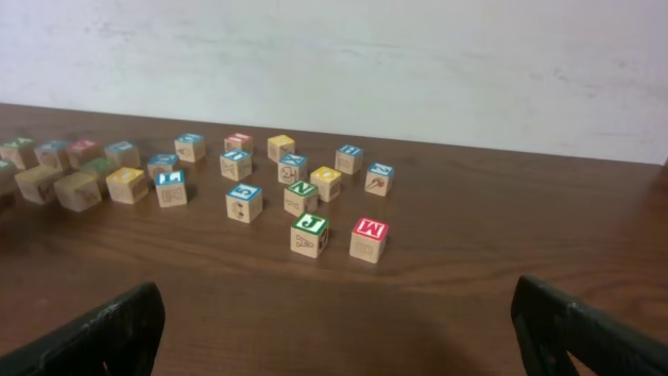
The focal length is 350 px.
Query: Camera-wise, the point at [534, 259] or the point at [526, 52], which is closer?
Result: point at [534, 259]
